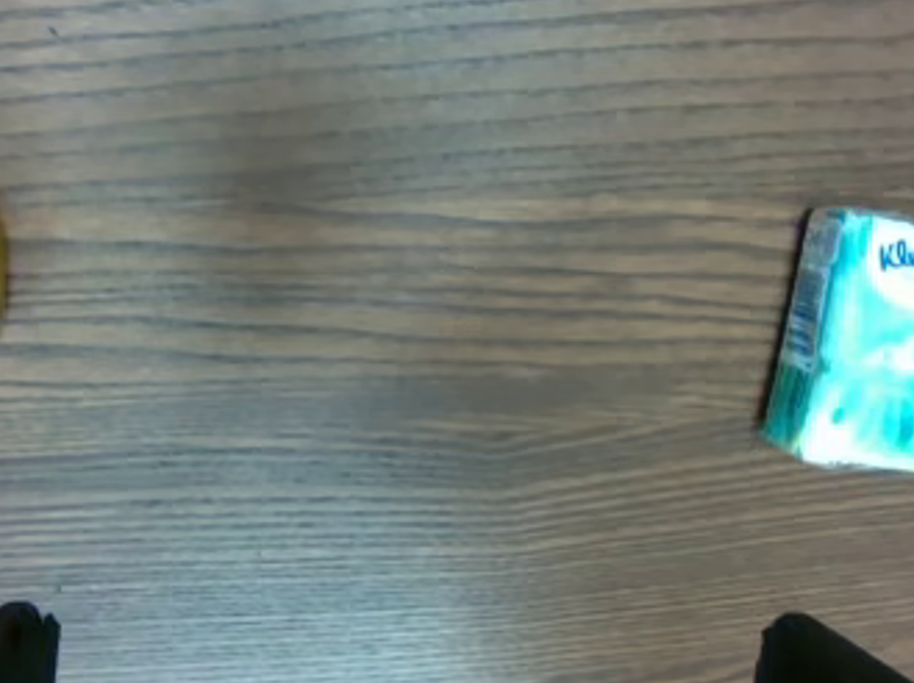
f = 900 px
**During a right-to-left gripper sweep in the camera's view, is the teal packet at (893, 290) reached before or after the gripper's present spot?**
Before.

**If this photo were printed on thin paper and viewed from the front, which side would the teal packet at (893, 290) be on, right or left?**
Right.

